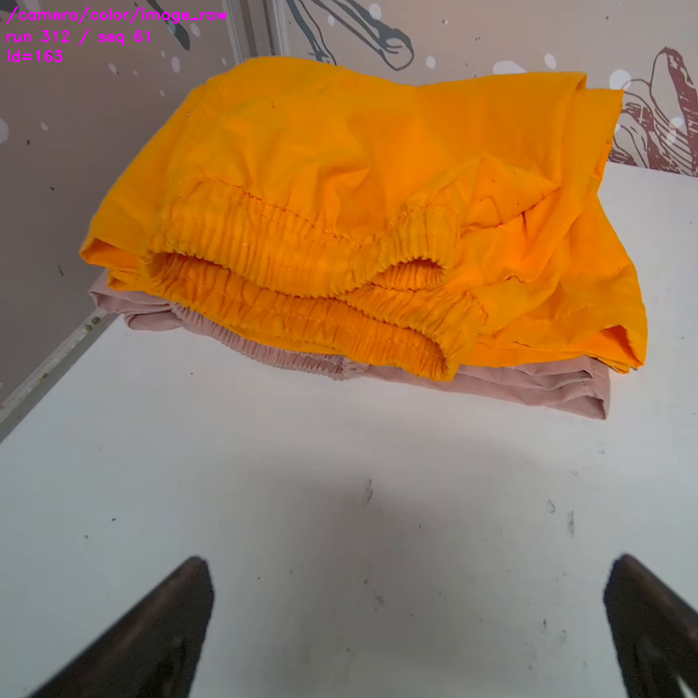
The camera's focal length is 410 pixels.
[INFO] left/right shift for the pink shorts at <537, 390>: 3 in to the right
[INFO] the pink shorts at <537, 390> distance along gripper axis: 5 in
